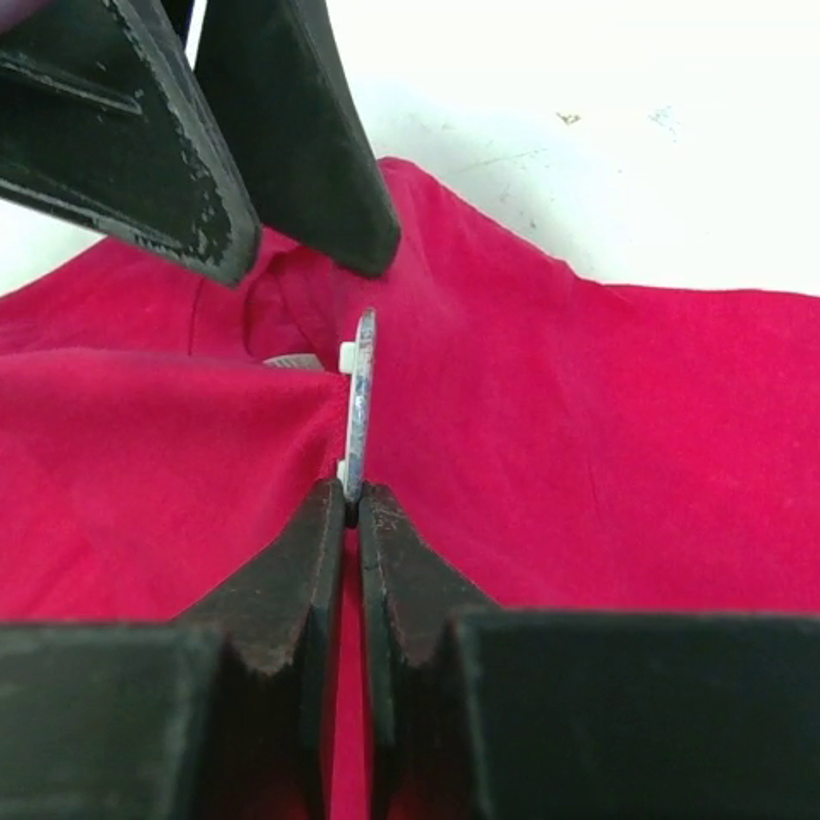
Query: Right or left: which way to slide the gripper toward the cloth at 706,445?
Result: right
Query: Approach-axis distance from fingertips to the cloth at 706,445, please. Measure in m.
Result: 0.064
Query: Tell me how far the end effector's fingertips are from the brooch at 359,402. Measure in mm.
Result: 24
